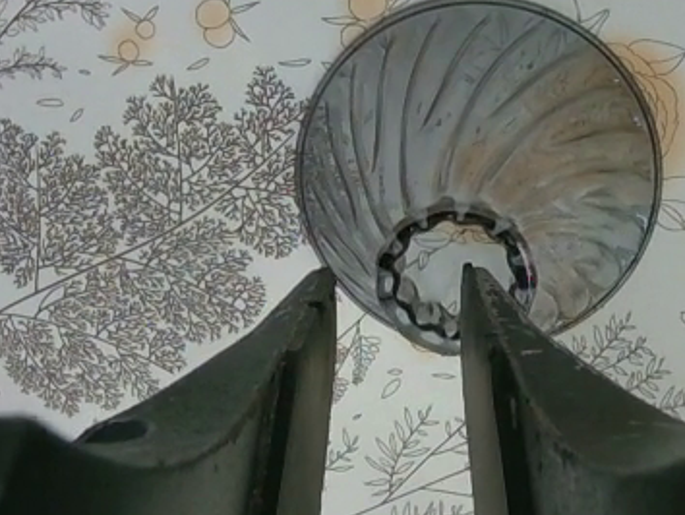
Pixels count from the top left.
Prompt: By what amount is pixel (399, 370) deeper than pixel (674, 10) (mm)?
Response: 55 millimeters.

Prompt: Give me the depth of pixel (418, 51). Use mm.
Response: 216 millimeters.

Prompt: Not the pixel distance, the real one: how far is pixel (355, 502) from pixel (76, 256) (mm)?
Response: 128 millimeters.

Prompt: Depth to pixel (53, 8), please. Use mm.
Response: 238 millimeters.

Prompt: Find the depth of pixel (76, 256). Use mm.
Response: 265 millimeters.

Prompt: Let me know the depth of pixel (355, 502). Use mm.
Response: 273 millimeters.

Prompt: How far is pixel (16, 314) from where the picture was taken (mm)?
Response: 278 millimeters.

